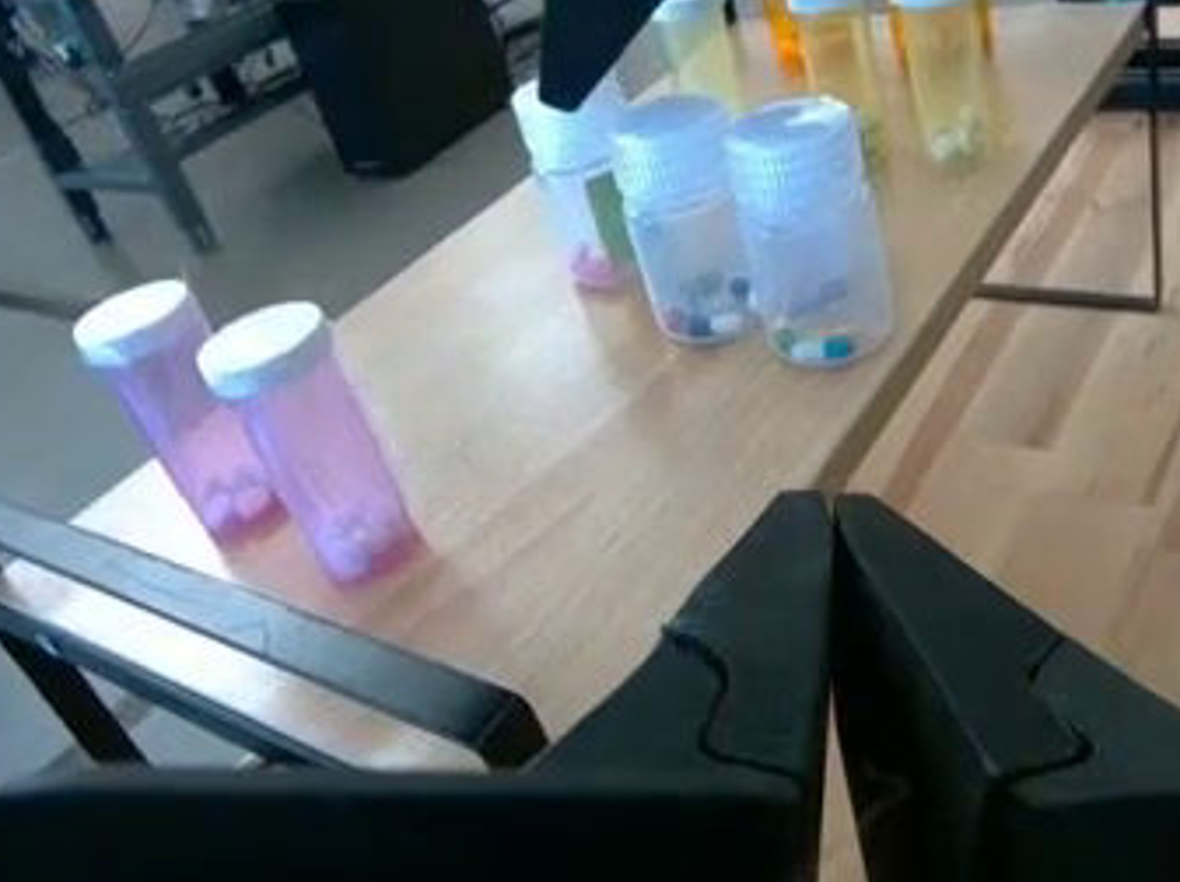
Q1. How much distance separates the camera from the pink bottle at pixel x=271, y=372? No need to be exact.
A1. Roughly 23 centimeters.

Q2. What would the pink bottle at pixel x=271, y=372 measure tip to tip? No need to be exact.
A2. Roughly 6 centimeters.

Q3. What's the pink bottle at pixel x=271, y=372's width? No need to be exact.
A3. Roughly 2 centimeters.

